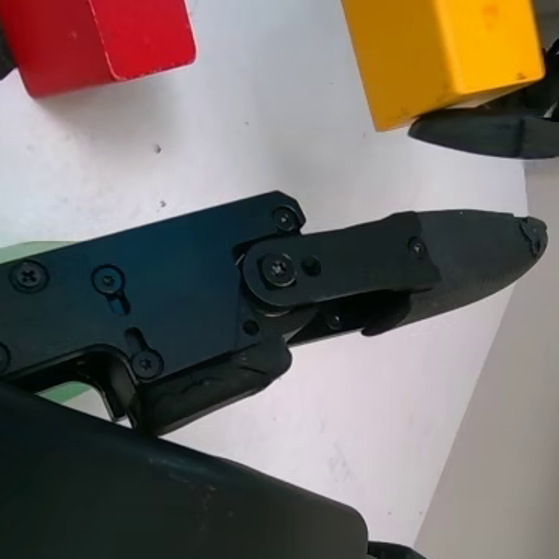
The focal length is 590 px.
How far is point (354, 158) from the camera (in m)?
0.459
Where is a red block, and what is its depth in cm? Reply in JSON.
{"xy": [70, 44], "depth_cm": 20.6}
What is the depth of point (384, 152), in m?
0.503
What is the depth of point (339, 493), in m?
0.504
